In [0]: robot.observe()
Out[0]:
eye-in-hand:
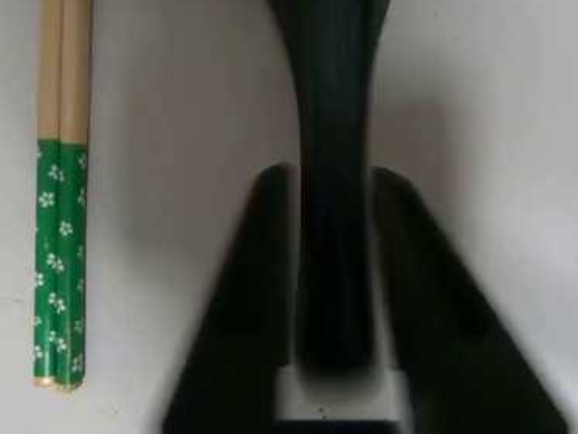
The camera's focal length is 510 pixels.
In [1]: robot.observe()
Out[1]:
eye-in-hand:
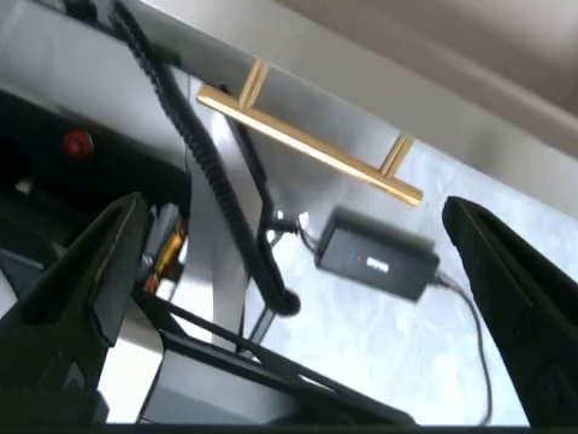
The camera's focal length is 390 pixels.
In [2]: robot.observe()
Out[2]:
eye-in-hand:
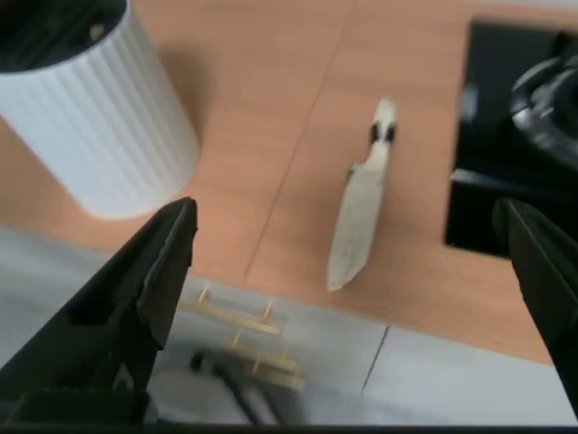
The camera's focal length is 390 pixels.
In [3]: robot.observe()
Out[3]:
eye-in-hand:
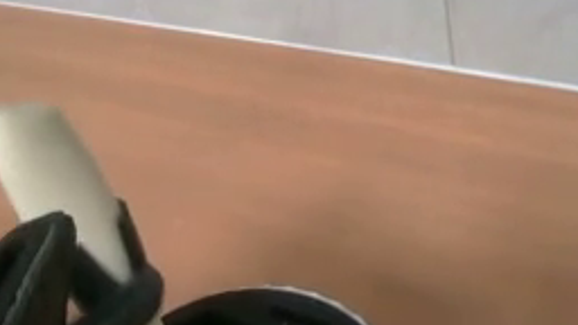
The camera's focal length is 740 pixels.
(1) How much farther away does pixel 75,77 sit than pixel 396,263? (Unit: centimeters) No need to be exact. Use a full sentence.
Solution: Depth-wise, pixel 75,77 exceeds pixel 396,263 by 33 cm.
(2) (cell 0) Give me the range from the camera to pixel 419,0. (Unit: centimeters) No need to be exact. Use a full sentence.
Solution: From the lens, pixel 419,0 is about 13 cm away.
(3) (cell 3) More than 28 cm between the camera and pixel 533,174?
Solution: yes
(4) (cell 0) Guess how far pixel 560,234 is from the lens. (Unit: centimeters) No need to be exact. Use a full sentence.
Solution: The camera is separated from pixel 560,234 by 14 cm.
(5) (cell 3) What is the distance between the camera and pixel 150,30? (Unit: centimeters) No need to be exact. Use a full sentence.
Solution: Pixel 150,30 appears at a camera distance of 93 cm.
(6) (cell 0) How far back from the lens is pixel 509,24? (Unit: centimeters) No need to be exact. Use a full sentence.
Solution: The depth at pixel 509,24 is 13 cm.
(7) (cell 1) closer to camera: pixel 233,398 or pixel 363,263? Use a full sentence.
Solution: Between pixel 233,398 and pixel 363,263, the one closer to the camera is pixel 233,398.
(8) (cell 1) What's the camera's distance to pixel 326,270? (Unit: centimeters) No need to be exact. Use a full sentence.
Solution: The estimated depth of pixel 326,270 from the camera is 78 cm.
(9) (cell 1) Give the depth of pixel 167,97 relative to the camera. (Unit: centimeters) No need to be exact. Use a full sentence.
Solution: The distance between the camera and pixel 167,97 comes out to 45 cm.
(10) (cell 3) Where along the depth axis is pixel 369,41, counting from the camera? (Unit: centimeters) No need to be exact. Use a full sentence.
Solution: The estimated depth of pixel 369,41 from the camera is 75 cm.
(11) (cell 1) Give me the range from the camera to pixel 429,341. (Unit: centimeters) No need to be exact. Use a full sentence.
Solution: The z-distance from the camera to pixel 429,341 is 83 cm.
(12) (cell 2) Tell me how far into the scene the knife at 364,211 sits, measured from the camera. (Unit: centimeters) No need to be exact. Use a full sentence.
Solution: Measured from the camera, the knife at 364,211 is 43 cm away.
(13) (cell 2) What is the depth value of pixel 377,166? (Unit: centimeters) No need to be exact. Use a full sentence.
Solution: The camera is separated from pixel 377,166 by 45 cm.
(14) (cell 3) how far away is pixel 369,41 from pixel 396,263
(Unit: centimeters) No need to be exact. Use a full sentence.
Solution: Measured point to point, pixel 396,263 and pixel 369,41 are 25 cm apart.
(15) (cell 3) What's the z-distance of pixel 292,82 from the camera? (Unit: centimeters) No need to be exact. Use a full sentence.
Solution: The z-distance from the camera to pixel 292,82 is 78 cm.
